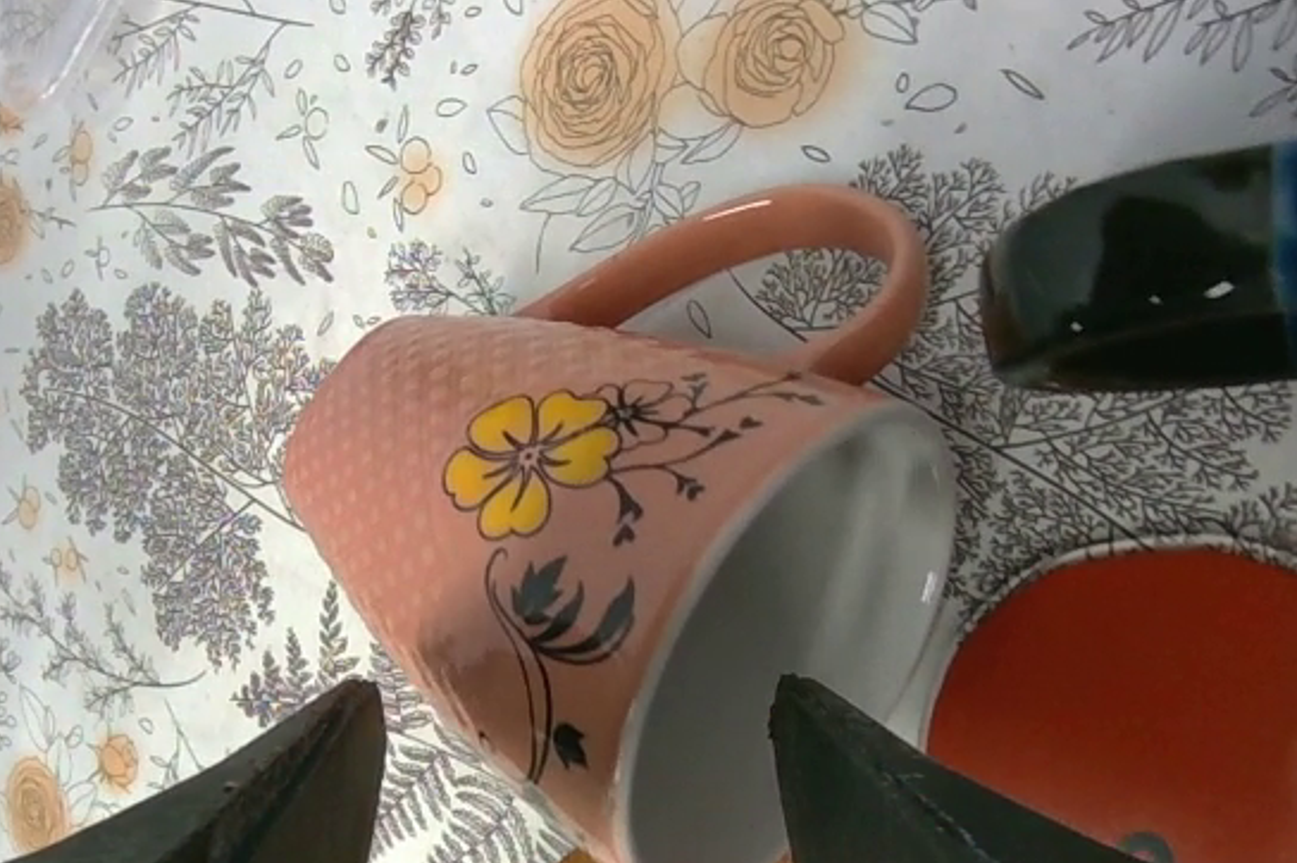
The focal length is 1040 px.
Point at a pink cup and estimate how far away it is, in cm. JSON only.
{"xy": [611, 530], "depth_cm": 12.9}
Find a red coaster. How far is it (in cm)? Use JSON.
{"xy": [1231, 709], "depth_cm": 16.0}
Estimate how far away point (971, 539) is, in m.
0.182
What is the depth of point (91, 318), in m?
0.323
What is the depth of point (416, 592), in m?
0.152
